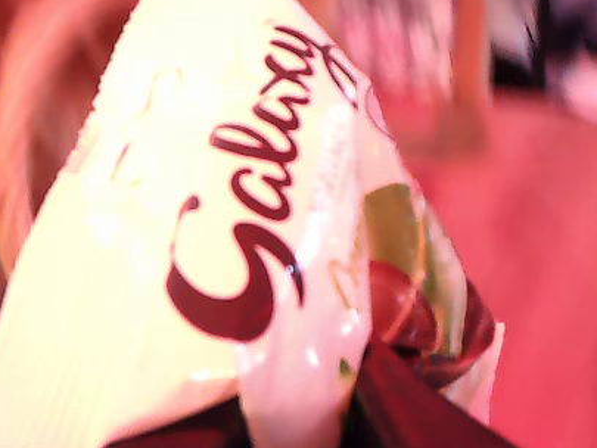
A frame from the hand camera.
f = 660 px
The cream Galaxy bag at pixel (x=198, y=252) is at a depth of 0.11m.
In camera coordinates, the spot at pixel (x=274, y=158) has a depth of 0.12m.
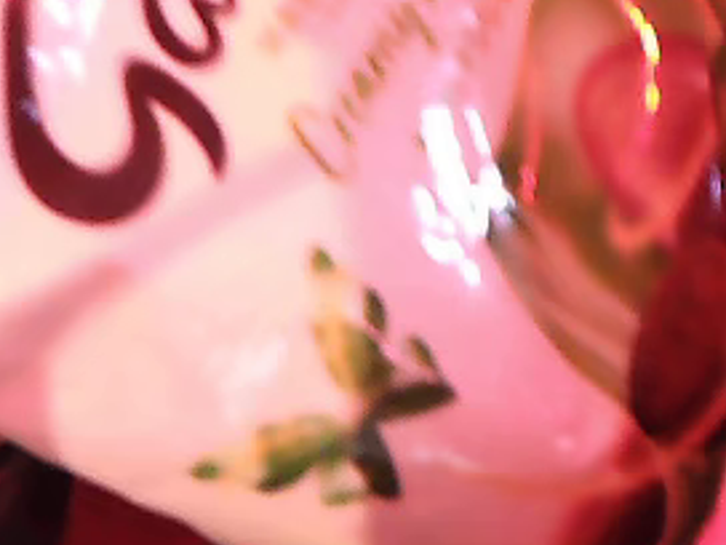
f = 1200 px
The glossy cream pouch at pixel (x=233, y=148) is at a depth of 0.11m.
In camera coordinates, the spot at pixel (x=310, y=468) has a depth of 0.11m.
